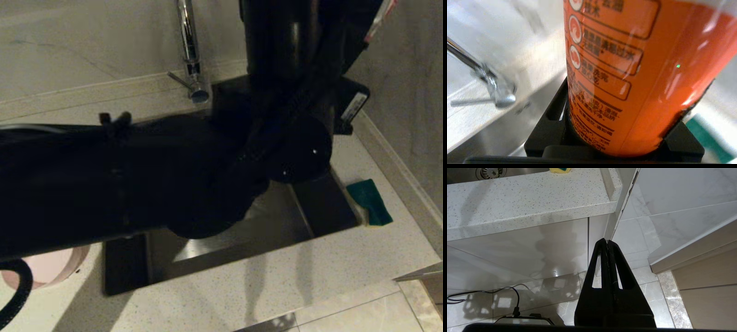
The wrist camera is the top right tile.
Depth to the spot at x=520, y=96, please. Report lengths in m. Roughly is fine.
Close to 0.41 metres.
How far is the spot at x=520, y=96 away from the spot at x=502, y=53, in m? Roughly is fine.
Approximately 0.12 metres.
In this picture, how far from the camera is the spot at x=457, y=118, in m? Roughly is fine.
It's about 0.40 metres away.
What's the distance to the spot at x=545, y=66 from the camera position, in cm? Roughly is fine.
The spot at x=545, y=66 sits about 46 centimetres away.
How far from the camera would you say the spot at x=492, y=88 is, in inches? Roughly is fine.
14 inches, roughly.
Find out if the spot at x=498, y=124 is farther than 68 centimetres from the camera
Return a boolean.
false
